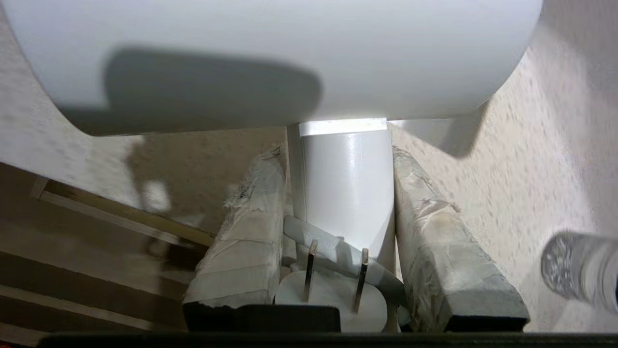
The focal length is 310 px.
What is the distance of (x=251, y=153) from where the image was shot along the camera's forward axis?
22.7 cm

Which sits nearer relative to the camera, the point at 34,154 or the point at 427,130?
the point at 34,154

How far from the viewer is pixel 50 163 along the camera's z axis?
0.190 metres

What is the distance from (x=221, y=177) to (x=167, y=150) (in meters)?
0.040

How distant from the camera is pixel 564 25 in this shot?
1.096 ft

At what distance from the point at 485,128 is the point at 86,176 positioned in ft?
1.101

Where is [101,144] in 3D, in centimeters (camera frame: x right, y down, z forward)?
(-13.4, -1.9, 19.8)

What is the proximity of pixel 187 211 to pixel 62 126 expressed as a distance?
91mm

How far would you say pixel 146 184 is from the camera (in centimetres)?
20.6

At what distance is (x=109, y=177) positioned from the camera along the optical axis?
0.200 m

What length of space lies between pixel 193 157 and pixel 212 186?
23 mm

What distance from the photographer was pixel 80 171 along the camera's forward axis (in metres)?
0.195

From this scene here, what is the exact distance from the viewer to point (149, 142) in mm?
206

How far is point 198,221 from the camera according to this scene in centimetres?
21.6

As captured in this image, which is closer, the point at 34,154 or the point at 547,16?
the point at 34,154

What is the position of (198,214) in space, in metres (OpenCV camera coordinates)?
(-0.079, 0.028, 0.216)
